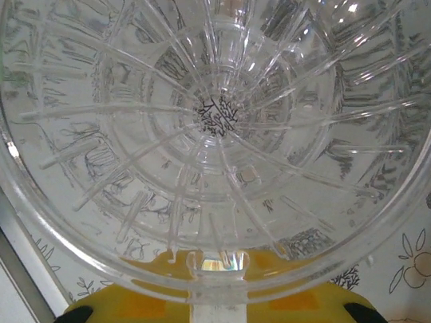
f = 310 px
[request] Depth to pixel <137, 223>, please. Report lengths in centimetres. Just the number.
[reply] 14.7
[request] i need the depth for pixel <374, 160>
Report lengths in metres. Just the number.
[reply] 0.143
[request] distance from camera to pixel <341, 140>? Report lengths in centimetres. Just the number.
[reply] 14.5
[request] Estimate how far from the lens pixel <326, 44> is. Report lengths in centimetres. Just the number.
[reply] 14.5
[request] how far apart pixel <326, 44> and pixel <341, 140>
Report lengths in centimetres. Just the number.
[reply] 4.6
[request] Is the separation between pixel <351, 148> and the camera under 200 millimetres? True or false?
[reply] True.
